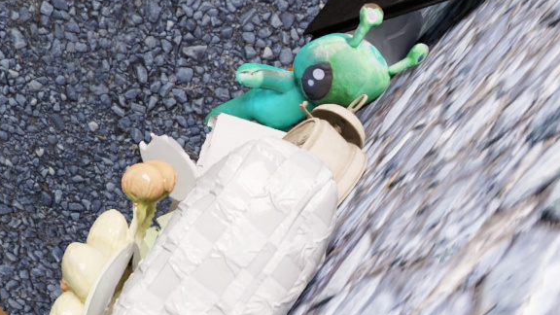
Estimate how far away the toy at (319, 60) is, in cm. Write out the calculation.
Endpoints: (208, 120), (428, 49)
Actual size ≈ 19.7 cm
Apparent size = sqrt((428 - 208)^2 + (120 - 49)^2) = 231 px
Focal length ≈ 890 px
Depth = focal length * actual size / apparent size = 890 * 19.7 / 231 = 75.9 cm
